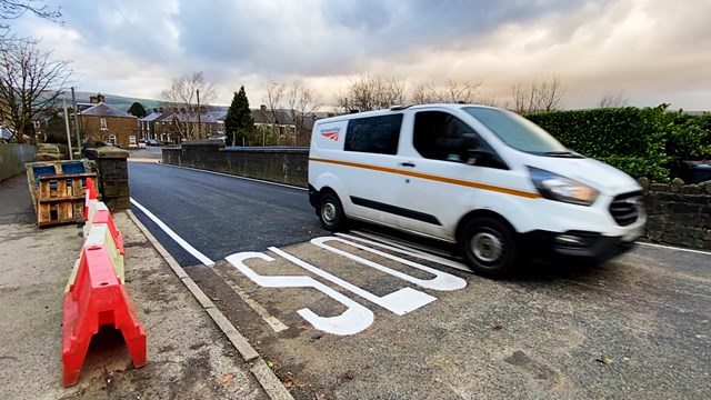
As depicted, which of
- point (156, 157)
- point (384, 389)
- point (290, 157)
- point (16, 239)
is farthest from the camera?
point (156, 157)

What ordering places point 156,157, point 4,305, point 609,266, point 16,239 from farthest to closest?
point 156,157 > point 16,239 > point 609,266 > point 4,305

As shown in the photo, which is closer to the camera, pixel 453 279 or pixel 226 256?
pixel 453 279

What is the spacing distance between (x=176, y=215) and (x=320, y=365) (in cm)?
663

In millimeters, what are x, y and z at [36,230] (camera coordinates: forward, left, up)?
(6625, 5795, -554)

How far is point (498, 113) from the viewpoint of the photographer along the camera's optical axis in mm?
4801

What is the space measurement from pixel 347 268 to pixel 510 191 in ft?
7.12

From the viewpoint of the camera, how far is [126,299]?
2.65m

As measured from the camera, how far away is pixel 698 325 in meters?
3.27

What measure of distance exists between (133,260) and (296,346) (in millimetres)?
3277

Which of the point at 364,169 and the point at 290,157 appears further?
the point at 290,157

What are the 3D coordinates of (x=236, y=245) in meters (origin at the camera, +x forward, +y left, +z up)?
(5.80, 1.90, -0.72)

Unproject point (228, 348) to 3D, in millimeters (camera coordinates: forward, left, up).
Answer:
(2912, 1015, -1183)

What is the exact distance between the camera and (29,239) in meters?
6.04

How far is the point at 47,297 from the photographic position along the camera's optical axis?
3.83m

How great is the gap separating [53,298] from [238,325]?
6.91ft

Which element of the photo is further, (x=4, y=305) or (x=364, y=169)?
(x=364, y=169)

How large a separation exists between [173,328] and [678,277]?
18.6 feet

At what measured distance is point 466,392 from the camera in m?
2.42

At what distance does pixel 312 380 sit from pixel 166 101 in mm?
62548

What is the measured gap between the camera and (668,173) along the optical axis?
6980mm

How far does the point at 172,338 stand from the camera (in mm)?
3061

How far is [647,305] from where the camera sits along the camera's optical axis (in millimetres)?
3652
